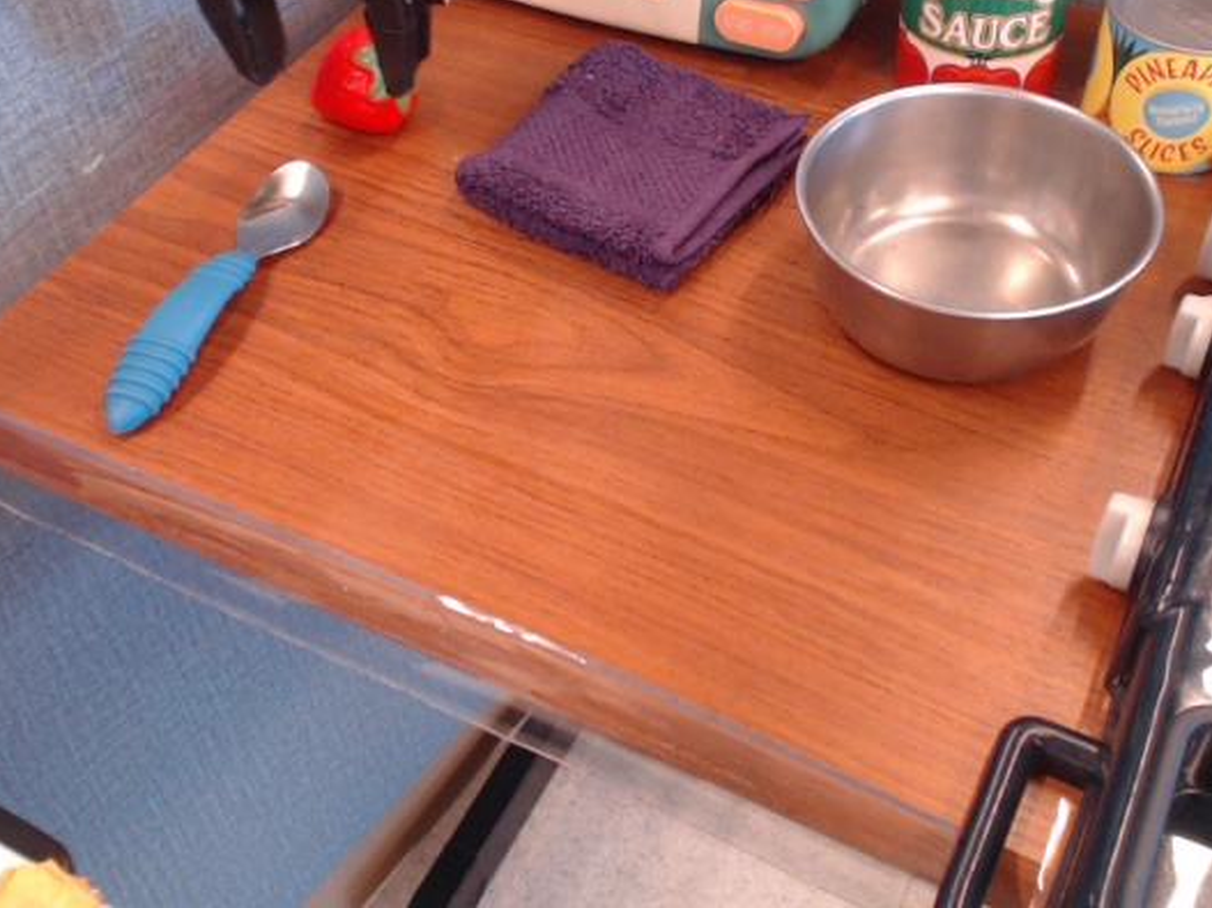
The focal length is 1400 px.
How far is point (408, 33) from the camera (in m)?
0.489
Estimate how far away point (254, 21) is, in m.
0.512
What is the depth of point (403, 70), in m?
0.503
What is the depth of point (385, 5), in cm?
48.1
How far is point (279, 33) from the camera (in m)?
0.533
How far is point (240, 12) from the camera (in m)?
0.501
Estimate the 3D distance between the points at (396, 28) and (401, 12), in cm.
0.8
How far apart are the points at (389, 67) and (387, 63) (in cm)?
0.2
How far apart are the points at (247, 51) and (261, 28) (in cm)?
1.3
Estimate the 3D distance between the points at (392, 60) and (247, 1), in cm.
5.8
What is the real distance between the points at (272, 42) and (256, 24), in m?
0.015
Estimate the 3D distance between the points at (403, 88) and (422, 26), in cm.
2.5
